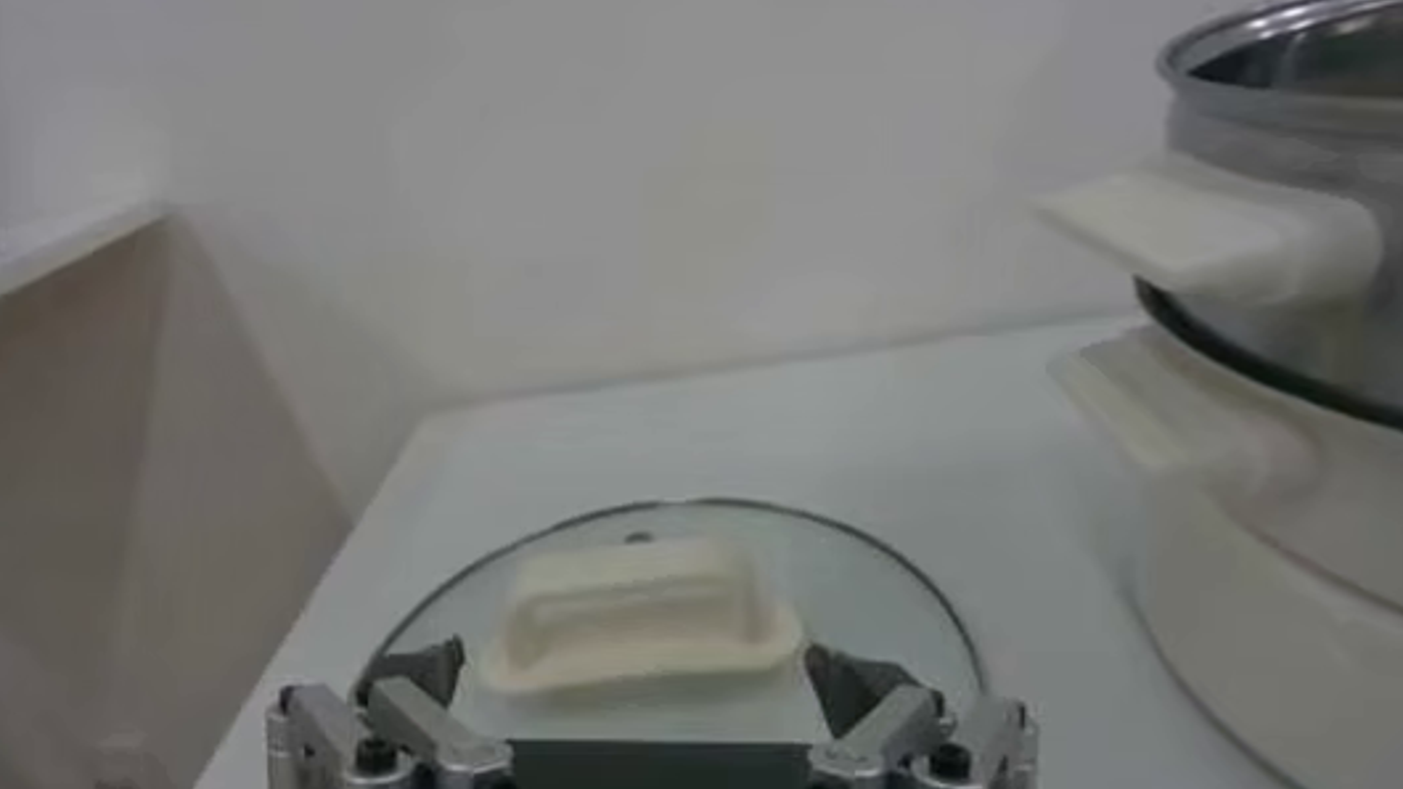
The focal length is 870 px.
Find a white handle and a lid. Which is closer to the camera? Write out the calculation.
White handle: at (1245, 239), depth ≈ 20.6 cm
Lid: at (869, 602), depth ≈ 40.6 cm
Comparison: 20.6 < 40.6
Closer to the camera: white handle
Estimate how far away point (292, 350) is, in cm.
71.0
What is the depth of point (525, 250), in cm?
64.8
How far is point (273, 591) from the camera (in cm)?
82.5
